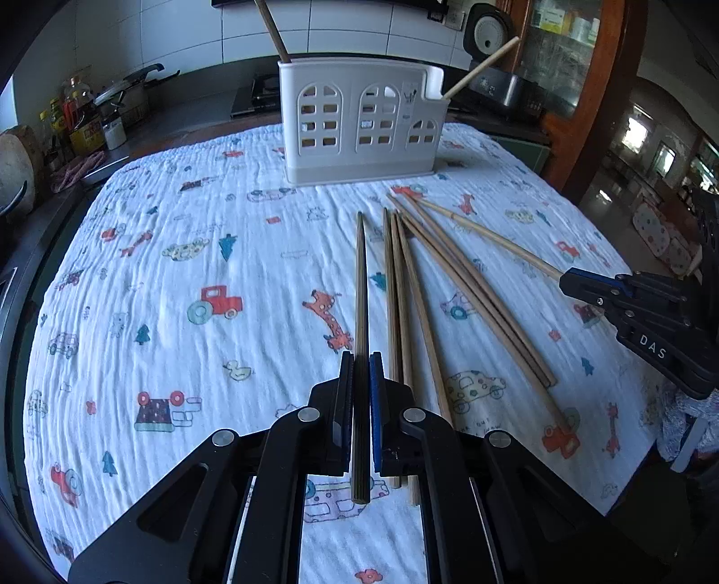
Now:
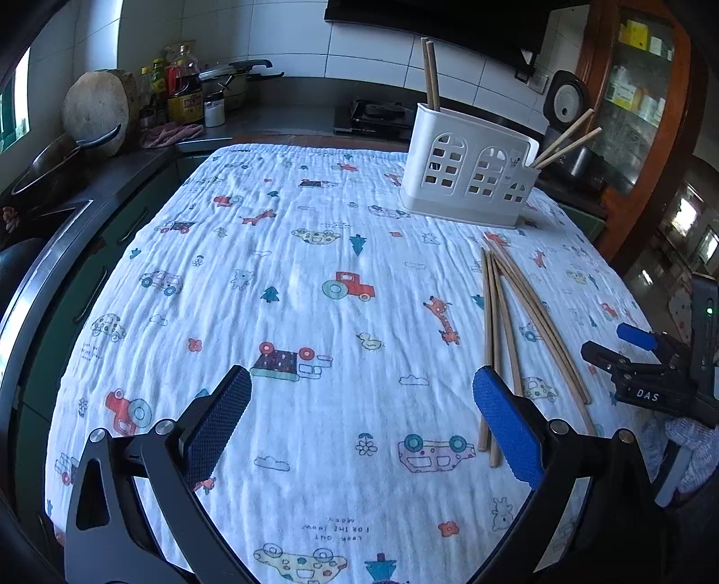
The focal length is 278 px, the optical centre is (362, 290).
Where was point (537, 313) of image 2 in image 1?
[465, 278]
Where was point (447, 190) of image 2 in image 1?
[332, 149]
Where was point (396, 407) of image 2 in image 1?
hidden
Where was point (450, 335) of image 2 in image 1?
[340, 339]
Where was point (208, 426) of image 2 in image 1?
on the gripper
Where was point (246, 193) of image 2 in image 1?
[128, 219]
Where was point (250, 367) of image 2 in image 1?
[133, 422]
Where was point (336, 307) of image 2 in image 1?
[202, 333]
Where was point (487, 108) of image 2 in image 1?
[402, 54]
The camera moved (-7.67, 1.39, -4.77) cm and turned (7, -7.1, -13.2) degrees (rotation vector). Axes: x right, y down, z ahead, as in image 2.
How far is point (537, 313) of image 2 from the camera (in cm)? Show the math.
In image 1: (465, 278)
Lens distortion: too large to triangulate
Depth: about 24.9 cm
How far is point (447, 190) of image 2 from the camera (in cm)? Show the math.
In image 1: (332, 149)
Lens distortion: too large to triangulate
Depth: about 33.2 cm
